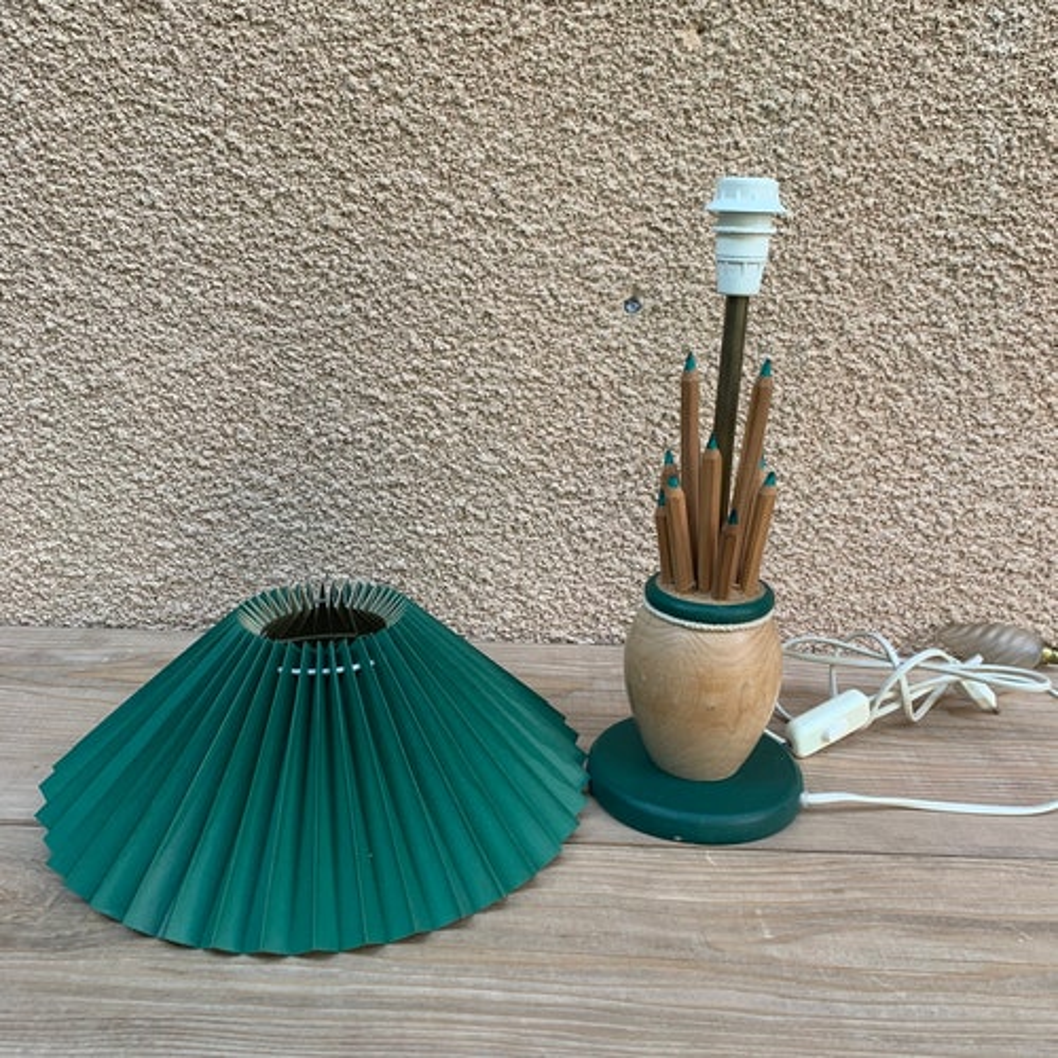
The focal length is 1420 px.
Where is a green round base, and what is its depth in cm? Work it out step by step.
Pixel: (692, 800)
Opposite edges: (591, 777), (798, 807)
Apparent size = sqrt((798 - 591)^2 + (807 - 777)^2) = 209 px
Physical size: about 12.3 cm
Distance = focal length * physical size / apparent size = 1420 * 12.3 / 209 = 83.6 cm
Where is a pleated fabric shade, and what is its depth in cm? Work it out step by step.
Pixel: (314, 781)
Opposite edges: (43, 824), (572, 743)
Apparent size = sqrt((572 - 43)^2 + (824 - 743)^2) = 535 px
Physical size: about 28.9 cm
Distance = focal length * physical size / apparent size = 1420 * 28.9 / 535 = 76.7 cm
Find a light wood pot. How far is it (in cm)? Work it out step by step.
Pixel: (703, 680)
Opposite edges: (697, 779), (705, 599)
Apparent size = sqrt((705 - 697)^2 + (779 - 599)^2) = 180 px
Physical size: about 10.2 cm
Distance = focal length * physical size / apparent size = 1420 * 10.2 / 180 = 80.5 cm
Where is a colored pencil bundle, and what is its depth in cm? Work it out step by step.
Pixel: (705, 506)
Opposite edges: (707, 593), (764, 360)
Apparent size = sqrt((764 - 707)^2 + (593 - 360)^2) = 240 px
Physical size: about 13.5 cm
Distance = focal length * physical size / apparent size = 1420 * 13.5 / 240 = 79.9 cm
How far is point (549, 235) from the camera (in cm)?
95.6
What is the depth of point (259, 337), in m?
0.984
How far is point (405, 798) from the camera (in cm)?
76.4
